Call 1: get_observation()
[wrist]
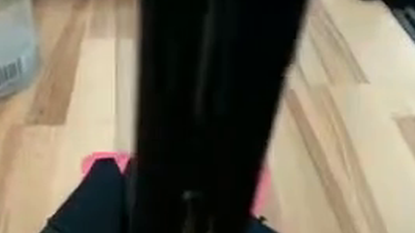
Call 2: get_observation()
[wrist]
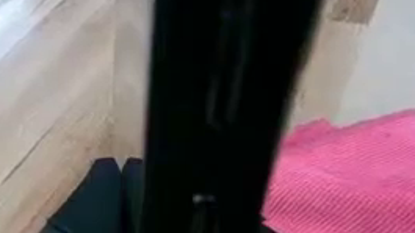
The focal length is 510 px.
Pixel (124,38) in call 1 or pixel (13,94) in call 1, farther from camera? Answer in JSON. {"value": "pixel (124,38) in call 1"}
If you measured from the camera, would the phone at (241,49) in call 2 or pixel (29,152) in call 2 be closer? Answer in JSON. {"value": "phone at (241,49) in call 2"}
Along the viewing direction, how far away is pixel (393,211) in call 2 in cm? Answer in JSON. {"value_cm": 23.5}
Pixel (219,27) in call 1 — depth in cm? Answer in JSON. {"value_cm": 5.0}
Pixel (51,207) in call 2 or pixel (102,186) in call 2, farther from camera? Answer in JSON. {"value": "pixel (51,207) in call 2"}
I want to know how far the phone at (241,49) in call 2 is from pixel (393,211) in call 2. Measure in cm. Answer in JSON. {"value_cm": 20.3}
